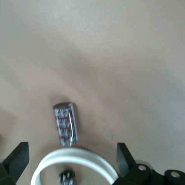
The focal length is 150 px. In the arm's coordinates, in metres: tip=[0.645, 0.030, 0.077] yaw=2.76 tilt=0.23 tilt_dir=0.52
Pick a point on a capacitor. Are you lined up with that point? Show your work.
Capacitor: at (65, 123)
Going straight down, the gripper lands at: (83, 119)
Error right in the picture ≈ -0.021 m
Error up in the picture ≈ 0.006 m (measured in the arm's xy plane; from this camera angle, the point appears below the landing spot)
Picture right, in the arm's axes = (cos(yaw), sin(yaw)) = (cos(2.76), sin(2.76)) = (-0.928, 0.372)
Picture up, in the arm's axes = (-sin(yaw), cos(yaw)) = (-0.372, -0.928)
Move = error right * picture right + error up * picture up = -0.021 * (-0.928, 0.372) + 0.006 * (-0.372, -0.928) = (0.017, -0.013) m
New position = tip + move = (0.645, 0.030) + (0.017, -0.013) = (0.662, 0.017) m
Length of the move = sqrt(0.017^2 + (-0.013)^2) = 0.021 m
Lined up (within 0.02 m)? 0.021 >= 0.02, so no
